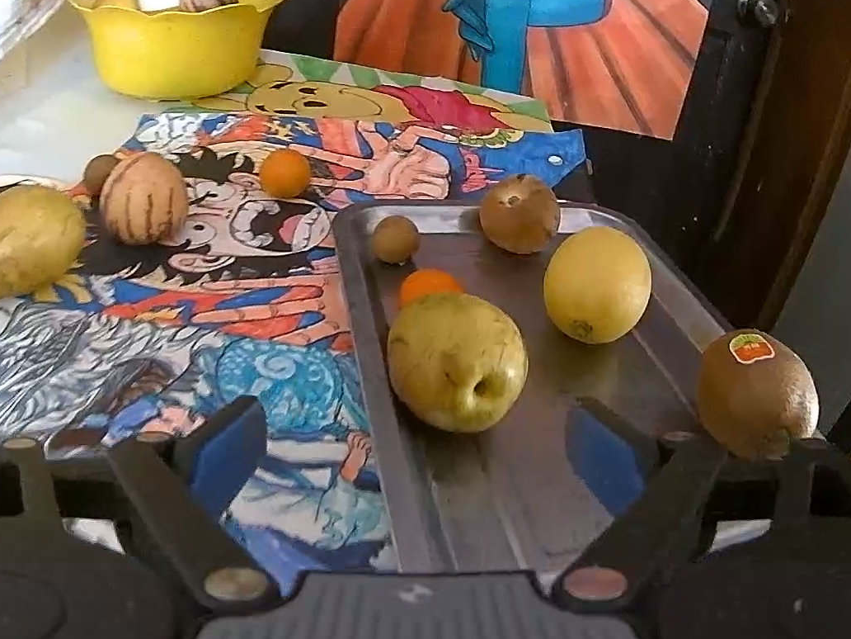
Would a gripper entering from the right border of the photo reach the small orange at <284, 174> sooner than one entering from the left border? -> No.
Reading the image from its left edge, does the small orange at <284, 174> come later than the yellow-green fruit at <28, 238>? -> Yes.
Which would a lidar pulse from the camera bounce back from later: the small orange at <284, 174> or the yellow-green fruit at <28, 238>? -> The small orange.
